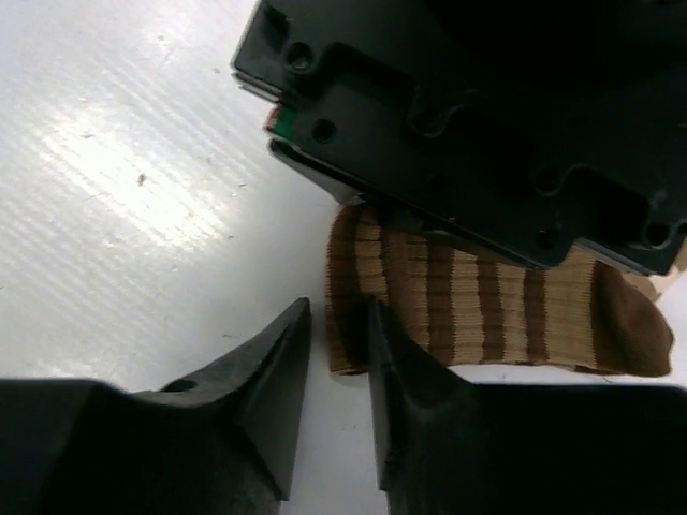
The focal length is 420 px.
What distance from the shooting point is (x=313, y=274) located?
6.20 inches

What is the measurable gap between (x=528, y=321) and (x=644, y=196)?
0.400 ft

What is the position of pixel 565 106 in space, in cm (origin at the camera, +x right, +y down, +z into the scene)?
(3.1, -2.1, 6.0)

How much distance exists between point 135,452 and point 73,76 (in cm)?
15.0

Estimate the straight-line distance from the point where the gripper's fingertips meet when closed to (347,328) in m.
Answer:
0.008

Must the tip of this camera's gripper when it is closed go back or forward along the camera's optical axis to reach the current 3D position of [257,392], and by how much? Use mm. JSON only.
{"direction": "back", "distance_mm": 78}

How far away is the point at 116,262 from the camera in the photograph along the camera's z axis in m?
0.137

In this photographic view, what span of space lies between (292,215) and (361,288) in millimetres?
39

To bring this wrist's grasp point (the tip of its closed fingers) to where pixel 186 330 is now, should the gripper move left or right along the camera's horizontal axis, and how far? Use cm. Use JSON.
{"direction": "left", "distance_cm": 5.0}

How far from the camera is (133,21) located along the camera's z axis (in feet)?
0.493

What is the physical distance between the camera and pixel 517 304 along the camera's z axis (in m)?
0.176

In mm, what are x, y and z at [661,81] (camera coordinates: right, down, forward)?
(45, -25, 60)

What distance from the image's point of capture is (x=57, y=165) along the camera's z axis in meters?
0.136

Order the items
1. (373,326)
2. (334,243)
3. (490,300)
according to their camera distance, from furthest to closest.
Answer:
(490,300), (334,243), (373,326)

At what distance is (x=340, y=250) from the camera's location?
0.464 ft

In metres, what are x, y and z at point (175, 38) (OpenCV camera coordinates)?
(-0.065, -0.080, 0.154)

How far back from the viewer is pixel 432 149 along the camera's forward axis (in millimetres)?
67

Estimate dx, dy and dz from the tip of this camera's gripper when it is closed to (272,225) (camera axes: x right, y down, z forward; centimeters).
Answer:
(-2.4, -2.9, 0.6)

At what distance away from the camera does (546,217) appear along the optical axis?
69 millimetres

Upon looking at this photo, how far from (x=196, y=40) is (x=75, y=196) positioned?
0.072 metres

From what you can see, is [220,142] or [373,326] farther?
[220,142]

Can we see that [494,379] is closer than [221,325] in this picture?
No

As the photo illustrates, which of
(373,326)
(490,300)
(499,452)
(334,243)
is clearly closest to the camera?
(499,452)

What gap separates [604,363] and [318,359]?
0.404 feet

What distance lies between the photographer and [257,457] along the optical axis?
0.070 meters

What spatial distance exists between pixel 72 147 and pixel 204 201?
4.5cm

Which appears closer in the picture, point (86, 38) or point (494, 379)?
point (86, 38)
